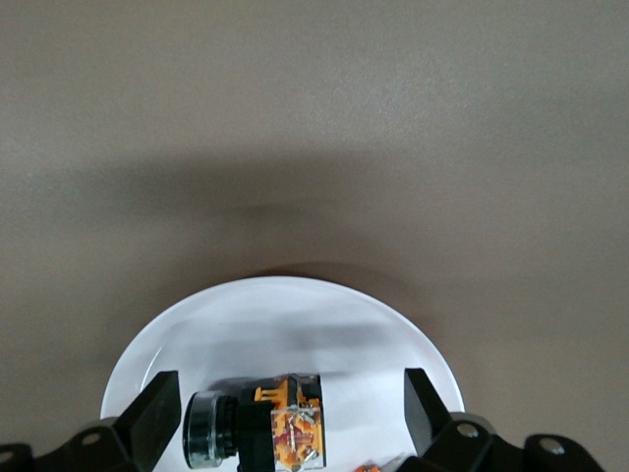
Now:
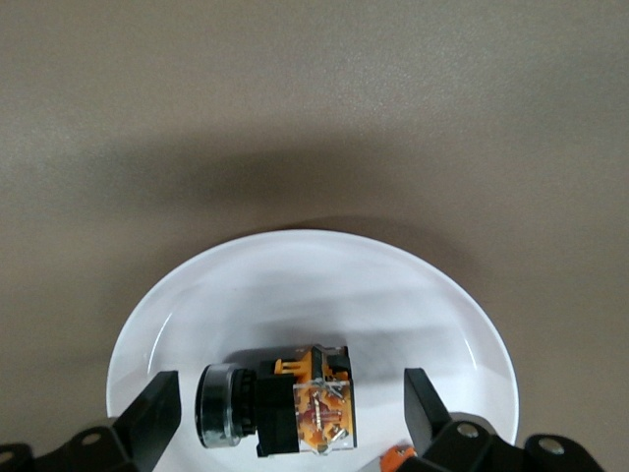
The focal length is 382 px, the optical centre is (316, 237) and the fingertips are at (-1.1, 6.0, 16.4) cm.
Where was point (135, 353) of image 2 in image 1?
[128, 382]
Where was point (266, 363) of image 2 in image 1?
[247, 391]
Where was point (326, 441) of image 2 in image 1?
[299, 461]
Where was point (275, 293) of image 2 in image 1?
[257, 329]
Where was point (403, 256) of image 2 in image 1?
[368, 299]
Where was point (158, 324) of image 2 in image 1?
[151, 355]
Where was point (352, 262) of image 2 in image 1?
[325, 302]
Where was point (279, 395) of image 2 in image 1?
[258, 420]
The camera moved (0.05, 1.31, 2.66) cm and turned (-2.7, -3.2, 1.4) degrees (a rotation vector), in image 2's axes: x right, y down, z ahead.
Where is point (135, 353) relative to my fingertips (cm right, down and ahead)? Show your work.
Same point in image 1: (128, 382)
Lens distortion: small
Corrected for the turn = (128, 382) rotated by (2.7, 3.2, -1.4) degrees = (160, 363)
Disparity in x = 160 − 135 = 25 px
Pixels from centre = 160 − 316 = -156 px
Depth = (focal length × move right − pixels from centre × move ahead) ÷ disparity = (382 × 0.05 − (-156) × 2.66) ÷ 25 = (19.1 − (-414.96)) ÷ 25 = 434.06 ÷ 25 = 17.4 cm
Right of the camera ≈ -8.4 cm
Down from the camera ≈ 5.3 cm
From the fingertips = (right, down, depth) − fingertips = (-8.4, 5.3, 17.4) − (-1.1, 6.0, 16.4) = (-7.3, -0.7, 1.0) cm
Would the fingertips close on that exact spot? no
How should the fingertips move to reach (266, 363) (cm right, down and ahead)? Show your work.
Same point in image 1: (247, 391)
Lens distortion: small
Corrected for the turn = (247, 391) rotated by (2.7, 3.2, -1.4) degrees = (273, 371)
Disparity in y = 371 − 363 = 8 px, too small to triangulate
Depth by eye ≈ 17.7 cm
Right of the camera = (x − centre x) × depth ÷ focal length = (266 − 316) × 17.7 ÷ 382 = -2.3 cm
Down from the camera = (y − centre y) × depth ÷ focal length = (363 − 237) × 17.7 ÷ 382 = 5.8 cm
From the fingertips = (right, down, depth) − fingertips = (-2.3, 5.8, 17.7) − (-1.1, 6.0, 16.4) = (-1.2, -0.2, 1.3) cm
Would the fingertips close on that exact spot? maybe
